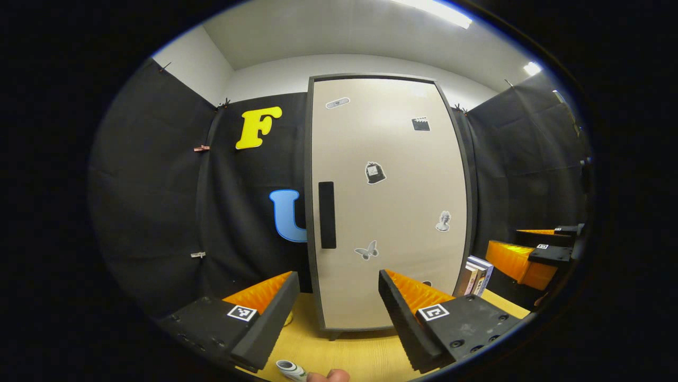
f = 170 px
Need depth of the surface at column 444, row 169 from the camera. ~32 cm
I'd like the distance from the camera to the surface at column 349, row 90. ~37 cm
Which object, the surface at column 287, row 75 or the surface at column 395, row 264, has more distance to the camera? the surface at column 287, row 75
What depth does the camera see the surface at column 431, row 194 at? ~33 cm
